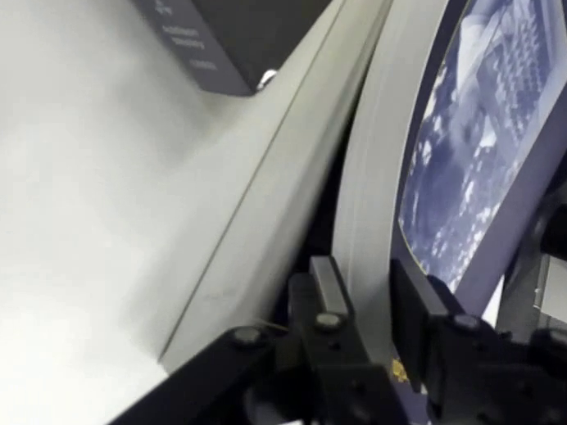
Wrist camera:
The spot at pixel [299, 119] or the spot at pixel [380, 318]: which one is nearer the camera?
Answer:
Pretty sure it's the spot at pixel [380, 318].
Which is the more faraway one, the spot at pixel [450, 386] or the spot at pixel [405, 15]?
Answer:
The spot at pixel [405, 15], by depth.
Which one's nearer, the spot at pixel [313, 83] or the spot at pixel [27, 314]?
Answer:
The closer one is the spot at pixel [27, 314].
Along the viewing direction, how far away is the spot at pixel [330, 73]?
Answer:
Estimated at 200 mm.
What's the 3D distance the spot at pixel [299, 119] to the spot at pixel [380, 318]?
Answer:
78 mm or so.
